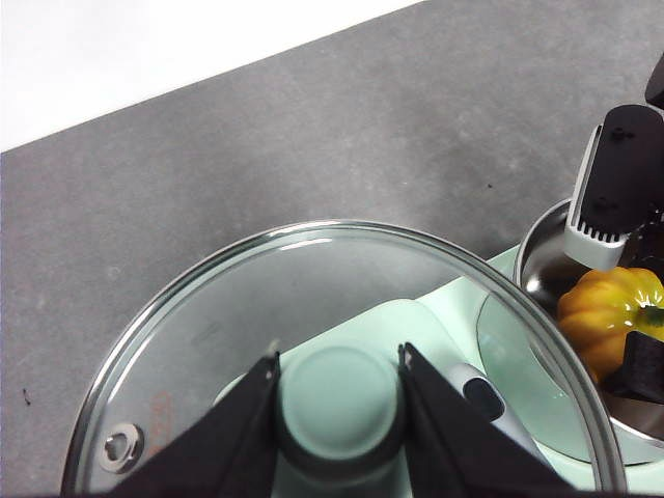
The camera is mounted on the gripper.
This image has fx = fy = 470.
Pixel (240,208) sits 47 cm from the camera.
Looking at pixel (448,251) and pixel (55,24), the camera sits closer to pixel (448,251).
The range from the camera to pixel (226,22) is 50 cm.
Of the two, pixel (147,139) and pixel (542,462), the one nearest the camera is pixel (542,462).
